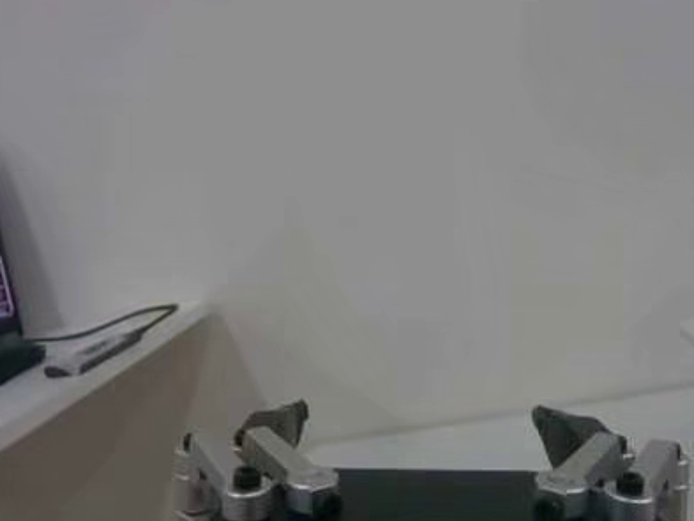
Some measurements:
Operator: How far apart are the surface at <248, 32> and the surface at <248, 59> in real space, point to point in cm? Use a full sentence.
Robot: A straight line from the surface at <248, 32> to the surface at <248, 59> would be 3 centimetres long.
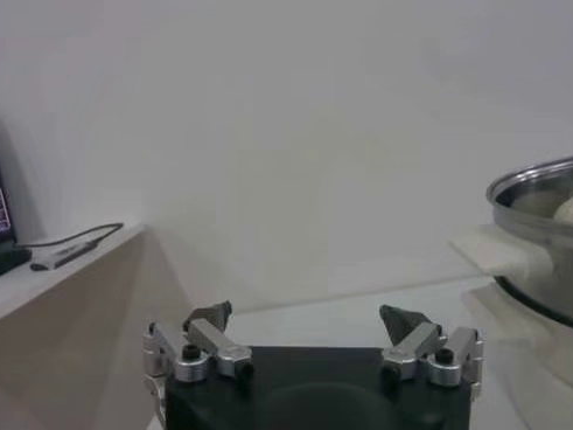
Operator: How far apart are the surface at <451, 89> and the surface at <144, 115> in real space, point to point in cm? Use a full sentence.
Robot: A straight line from the surface at <451, 89> to the surface at <144, 115> would be 51 centimetres long.
